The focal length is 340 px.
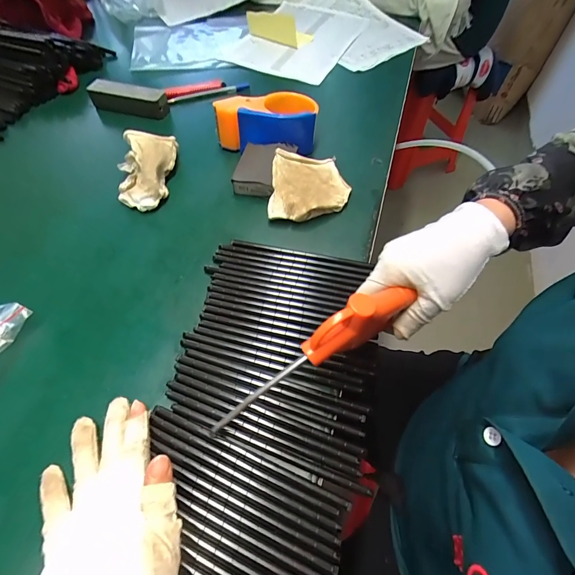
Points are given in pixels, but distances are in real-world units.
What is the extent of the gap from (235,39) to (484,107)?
1.91m

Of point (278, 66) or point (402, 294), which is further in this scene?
point (278, 66)

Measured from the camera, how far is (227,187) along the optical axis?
17.82 inches

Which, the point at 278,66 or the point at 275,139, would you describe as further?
the point at 278,66

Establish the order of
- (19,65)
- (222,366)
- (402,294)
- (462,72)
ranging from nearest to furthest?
(402,294), (222,366), (19,65), (462,72)

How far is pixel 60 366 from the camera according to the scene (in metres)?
0.32

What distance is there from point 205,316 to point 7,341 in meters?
0.18

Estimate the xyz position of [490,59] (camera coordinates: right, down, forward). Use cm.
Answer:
(80.6, -90.8, 134.6)

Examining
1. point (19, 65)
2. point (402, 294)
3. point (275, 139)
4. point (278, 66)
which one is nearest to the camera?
point (402, 294)

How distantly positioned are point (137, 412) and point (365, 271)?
25.3 cm

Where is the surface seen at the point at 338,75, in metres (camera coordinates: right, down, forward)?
(0.100, -0.419, 0.669)

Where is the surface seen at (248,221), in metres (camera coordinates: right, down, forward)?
(-0.047, -0.081, 0.415)

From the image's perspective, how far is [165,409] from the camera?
0.945ft

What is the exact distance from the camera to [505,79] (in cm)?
194.8

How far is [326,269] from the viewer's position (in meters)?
0.37

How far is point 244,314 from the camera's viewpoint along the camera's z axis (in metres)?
0.34

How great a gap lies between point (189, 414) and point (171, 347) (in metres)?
0.07

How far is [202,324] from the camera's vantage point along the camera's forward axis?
13.05 inches

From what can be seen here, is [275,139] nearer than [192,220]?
No

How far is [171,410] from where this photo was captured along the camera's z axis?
288mm

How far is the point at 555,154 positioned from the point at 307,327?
25.3 centimetres

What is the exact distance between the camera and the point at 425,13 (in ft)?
2.62

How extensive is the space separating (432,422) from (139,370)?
282 mm
